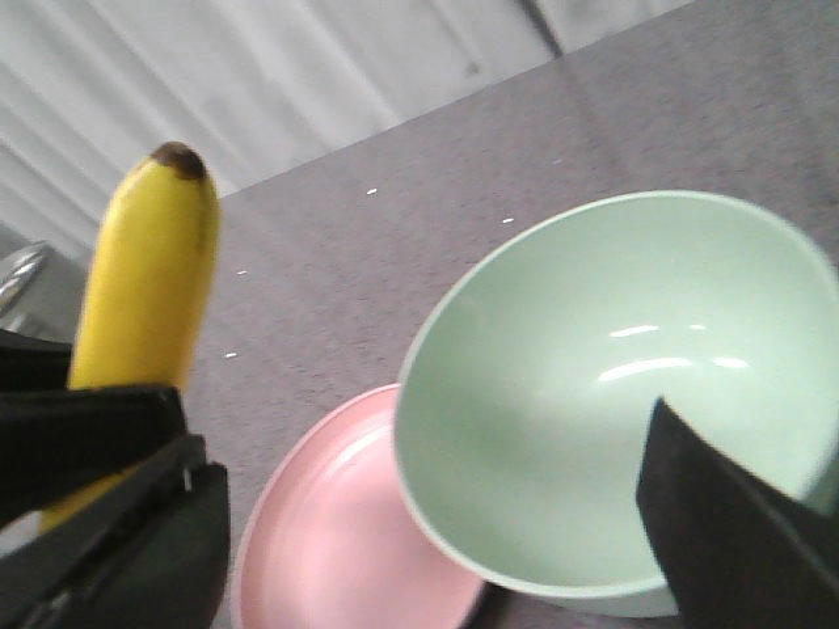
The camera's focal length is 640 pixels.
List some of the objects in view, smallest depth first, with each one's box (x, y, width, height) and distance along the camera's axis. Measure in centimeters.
light green bowl: [396, 191, 443, 425]; 36.8 cm
pink plate: [232, 385, 252, 244]; 42.4 cm

